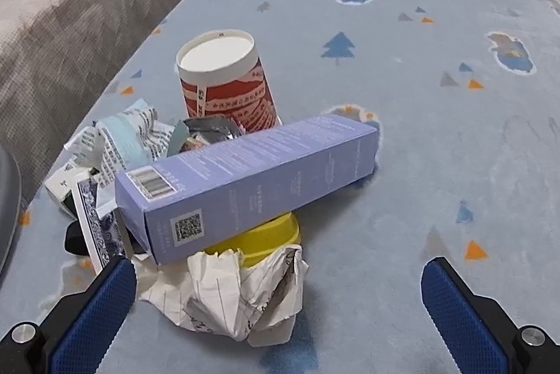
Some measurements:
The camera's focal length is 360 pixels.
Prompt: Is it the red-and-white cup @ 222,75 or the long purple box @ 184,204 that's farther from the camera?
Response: the red-and-white cup

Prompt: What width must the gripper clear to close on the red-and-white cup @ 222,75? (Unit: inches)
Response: 2.1 inches

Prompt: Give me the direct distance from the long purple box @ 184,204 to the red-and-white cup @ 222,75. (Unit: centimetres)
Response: 9.6 centimetres

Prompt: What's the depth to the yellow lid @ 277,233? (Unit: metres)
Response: 0.179 metres

